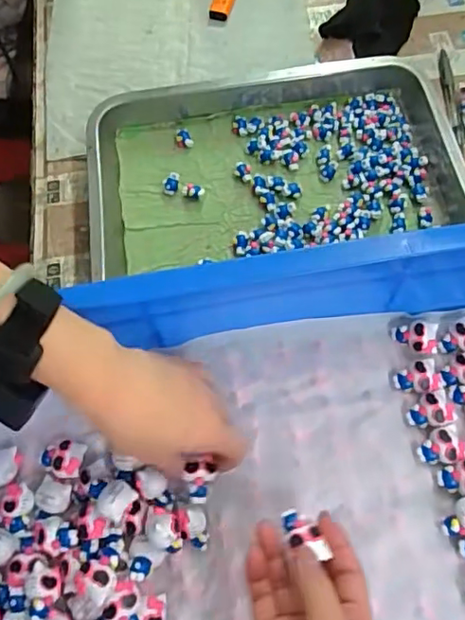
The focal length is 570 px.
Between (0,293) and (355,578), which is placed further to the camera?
(355,578)

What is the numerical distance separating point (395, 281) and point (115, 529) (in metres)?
0.268

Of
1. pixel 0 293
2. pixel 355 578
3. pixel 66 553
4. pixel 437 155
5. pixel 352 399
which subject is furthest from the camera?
pixel 437 155

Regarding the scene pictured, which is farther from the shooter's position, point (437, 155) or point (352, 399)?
point (437, 155)

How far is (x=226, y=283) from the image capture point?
0.379 m

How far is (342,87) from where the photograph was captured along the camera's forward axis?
59.4 cm

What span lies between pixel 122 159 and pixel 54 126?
9.5 centimetres

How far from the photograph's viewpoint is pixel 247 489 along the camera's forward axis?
447 millimetres

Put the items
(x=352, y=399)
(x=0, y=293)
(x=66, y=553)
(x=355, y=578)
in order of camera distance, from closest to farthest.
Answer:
(x=0, y=293) < (x=355, y=578) < (x=66, y=553) < (x=352, y=399)

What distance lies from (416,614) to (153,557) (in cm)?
18.3

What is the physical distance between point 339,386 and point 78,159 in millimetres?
358

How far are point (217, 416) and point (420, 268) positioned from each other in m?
0.172

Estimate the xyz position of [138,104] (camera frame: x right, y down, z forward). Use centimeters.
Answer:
(-9.9, -21.9, 57.8)

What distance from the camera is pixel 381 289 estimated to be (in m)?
0.423

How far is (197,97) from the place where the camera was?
0.577 meters

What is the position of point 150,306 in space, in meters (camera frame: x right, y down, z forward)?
(-0.055, -0.005, 0.385)

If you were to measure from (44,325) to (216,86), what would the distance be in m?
0.361

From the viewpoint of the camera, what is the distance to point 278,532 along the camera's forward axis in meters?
0.375

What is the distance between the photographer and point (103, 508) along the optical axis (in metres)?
0.413

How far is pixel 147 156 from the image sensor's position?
58.8 cm

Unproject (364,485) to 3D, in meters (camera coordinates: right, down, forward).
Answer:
(0.098, 0.127, 0.444)

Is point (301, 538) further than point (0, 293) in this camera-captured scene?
Yes

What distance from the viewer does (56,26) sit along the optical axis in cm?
67.2
